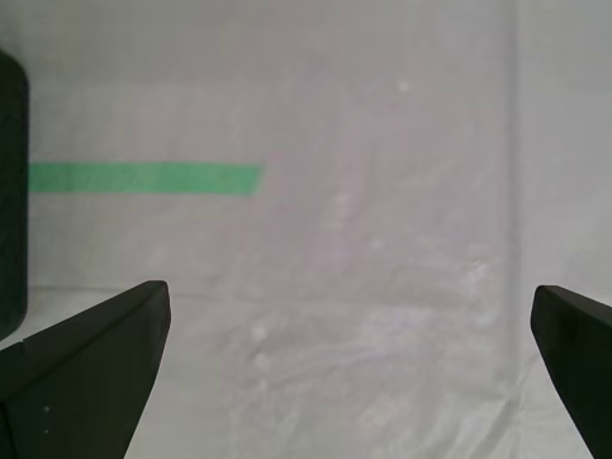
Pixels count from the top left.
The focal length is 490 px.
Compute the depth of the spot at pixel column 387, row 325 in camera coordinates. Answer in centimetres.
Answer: 31.0 cm
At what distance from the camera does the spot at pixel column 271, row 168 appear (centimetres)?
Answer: 30.8 cm
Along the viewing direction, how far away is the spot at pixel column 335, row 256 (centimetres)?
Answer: 30.9 cm
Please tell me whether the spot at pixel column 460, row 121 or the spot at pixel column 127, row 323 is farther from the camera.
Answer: the spot at pixel column 460, row 121
